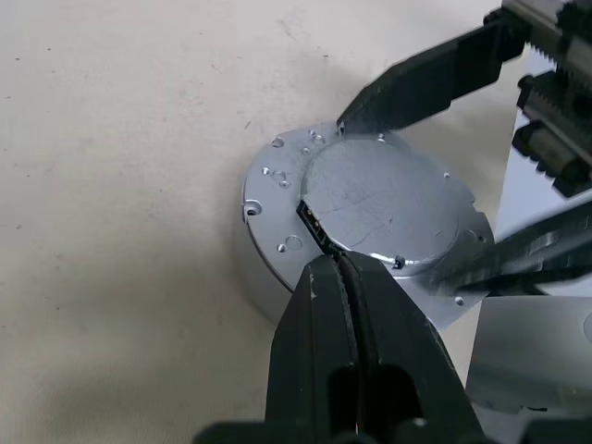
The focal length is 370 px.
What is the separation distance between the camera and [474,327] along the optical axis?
0.15 metres

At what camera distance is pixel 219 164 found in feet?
0.49

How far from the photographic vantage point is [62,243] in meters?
0.11

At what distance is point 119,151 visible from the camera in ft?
0.45

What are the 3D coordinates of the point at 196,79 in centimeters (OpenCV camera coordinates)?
(-4.7, -6.9, 17.1)

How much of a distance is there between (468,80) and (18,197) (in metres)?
0.16

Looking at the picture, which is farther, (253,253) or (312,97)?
(312,97)

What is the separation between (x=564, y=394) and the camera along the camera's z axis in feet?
0.77

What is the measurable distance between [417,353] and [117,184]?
115 mm

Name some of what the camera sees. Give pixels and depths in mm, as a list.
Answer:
- flat round grey metal lid [383, 199]: 118 mm

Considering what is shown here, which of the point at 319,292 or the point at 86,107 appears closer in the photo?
the point at 319,292

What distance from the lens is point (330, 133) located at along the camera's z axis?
13.6 cm

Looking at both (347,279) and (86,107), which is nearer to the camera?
(347,279)

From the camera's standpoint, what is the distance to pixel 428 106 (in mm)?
139

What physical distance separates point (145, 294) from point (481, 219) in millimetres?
114

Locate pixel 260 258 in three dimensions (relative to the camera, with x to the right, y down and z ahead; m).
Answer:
(-0.010, 0.010, 0.104)

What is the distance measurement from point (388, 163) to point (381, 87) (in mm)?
27

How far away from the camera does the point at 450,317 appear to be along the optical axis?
103mm
